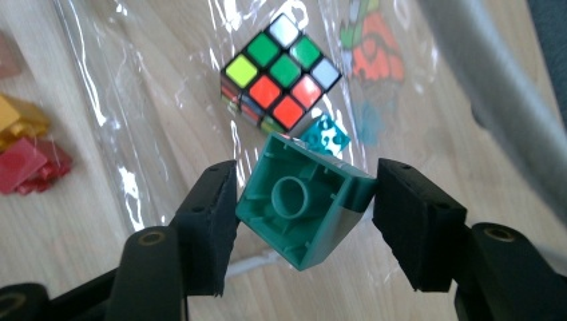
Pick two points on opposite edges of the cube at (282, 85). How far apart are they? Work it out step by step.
Actual span ≈ 5.4 cm
Opposite edges: (244, 47), (308, 111)
Apparent span = sqrt((308 - 244)^2 + (111 - 47)^2) = 91 px
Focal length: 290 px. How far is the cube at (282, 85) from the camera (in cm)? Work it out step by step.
Depth = focal length * actual span / apparent span = 290 * 5.4 / 91 = 17.2 cm
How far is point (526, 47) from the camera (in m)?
0.303
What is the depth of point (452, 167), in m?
0.281
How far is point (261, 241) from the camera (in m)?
0.233
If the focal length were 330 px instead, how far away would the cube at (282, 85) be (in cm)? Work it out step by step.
Depth = focal length * actual span / apparent span = 330 * 5.4 / 91 = 19.6 cm
